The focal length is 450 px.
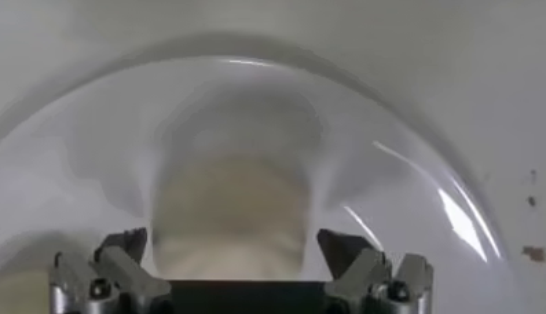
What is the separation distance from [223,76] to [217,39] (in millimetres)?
34

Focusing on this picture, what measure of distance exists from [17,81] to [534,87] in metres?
0.306

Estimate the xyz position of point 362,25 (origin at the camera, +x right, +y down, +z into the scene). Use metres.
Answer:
(0.053, -0.079, 0.275)

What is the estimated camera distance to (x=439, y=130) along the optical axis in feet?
0.915

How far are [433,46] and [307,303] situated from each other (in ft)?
0.622

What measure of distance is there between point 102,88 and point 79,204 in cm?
6.2

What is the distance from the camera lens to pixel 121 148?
0.753 ft

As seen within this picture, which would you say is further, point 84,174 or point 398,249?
point 398,249

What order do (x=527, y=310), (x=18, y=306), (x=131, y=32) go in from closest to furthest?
(x=18, y=306) → (x=131, y=32) → (x=527, y=310)

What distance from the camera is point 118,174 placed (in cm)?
23.1

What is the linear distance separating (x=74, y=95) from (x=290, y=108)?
0.382ft

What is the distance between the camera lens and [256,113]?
239 millimetres

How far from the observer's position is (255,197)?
0.806 ft

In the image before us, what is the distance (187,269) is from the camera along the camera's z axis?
0.254 metres

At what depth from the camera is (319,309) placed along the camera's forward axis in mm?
157

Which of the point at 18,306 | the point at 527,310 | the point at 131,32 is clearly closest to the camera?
the point at 18,306

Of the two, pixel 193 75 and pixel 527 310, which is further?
pixel 527 310

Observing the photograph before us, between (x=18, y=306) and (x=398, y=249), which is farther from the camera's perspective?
(x=398, y=249)

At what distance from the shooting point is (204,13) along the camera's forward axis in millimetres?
256

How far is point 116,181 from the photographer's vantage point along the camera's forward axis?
0.231 meters

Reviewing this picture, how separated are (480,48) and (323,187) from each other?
0.133 meters

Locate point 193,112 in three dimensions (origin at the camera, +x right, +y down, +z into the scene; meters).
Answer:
(-0.043, -0.024, 0.234)

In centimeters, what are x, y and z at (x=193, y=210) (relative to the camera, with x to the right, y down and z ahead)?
(-4.3, 2.8, 23.9)
